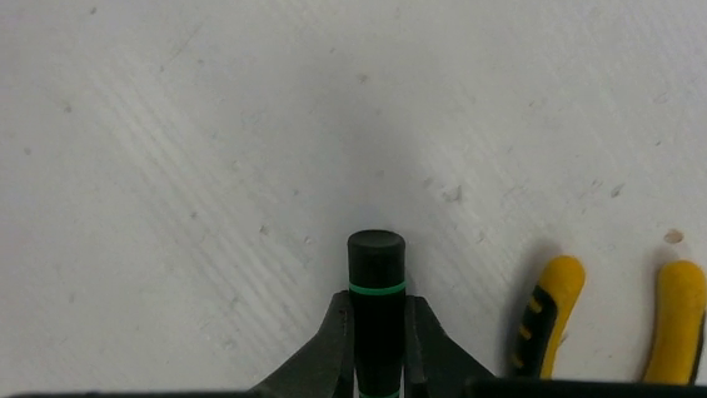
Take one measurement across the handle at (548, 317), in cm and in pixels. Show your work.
Real size ~ 1.2 cm
Edges: (526, 309), (566, 324)
Apparent size = sqrt((566 - 526)**2 + (324 - 309)**2) = 43 px
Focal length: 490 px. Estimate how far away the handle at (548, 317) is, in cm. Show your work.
Depth = focal length * real size / apparent size = 490 * 1.2 / 43 = 13.7 cm
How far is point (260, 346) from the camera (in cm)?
15.3
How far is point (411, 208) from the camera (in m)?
0.145
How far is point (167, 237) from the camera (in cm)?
14.4
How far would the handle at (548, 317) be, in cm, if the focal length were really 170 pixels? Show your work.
Depth = focal length * real size / apparent size = 170 * 1.2 / 43 = 4.7 cm
